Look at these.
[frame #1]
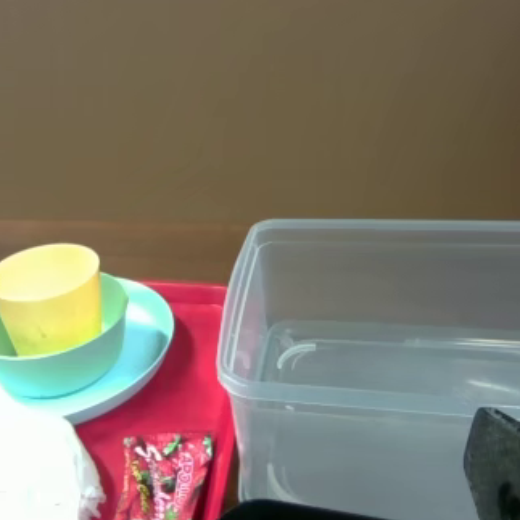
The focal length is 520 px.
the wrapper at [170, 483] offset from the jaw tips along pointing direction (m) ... 0.14
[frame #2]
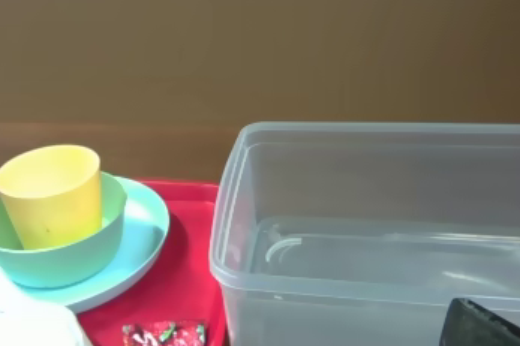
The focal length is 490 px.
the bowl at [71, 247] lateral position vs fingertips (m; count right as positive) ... -0.10
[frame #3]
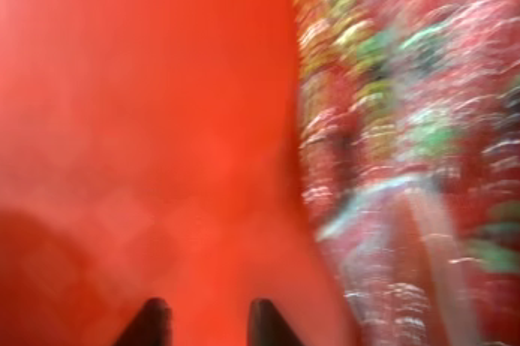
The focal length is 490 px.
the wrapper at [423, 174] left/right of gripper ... right
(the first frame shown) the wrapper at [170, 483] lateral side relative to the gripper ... left
